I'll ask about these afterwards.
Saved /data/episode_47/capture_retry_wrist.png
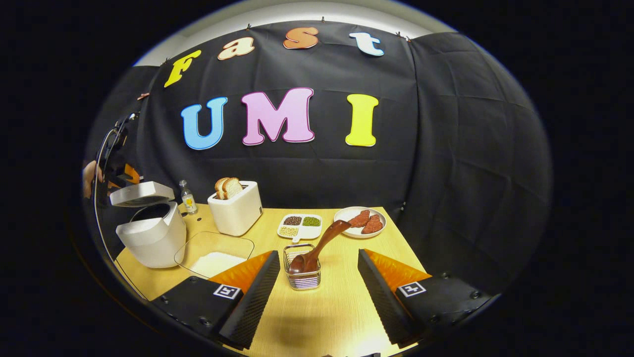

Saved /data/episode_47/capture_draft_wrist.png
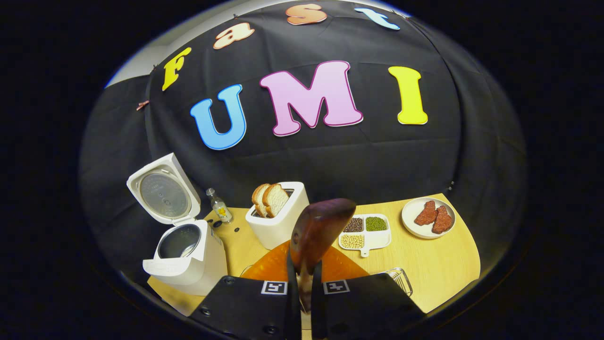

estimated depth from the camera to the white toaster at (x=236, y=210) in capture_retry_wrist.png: 47.3 cm.
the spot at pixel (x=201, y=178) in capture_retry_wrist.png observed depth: 70.8 cm.
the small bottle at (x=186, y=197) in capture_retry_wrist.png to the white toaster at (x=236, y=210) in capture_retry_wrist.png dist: 36.5 cm.
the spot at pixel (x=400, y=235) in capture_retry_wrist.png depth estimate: 47.0 cm.
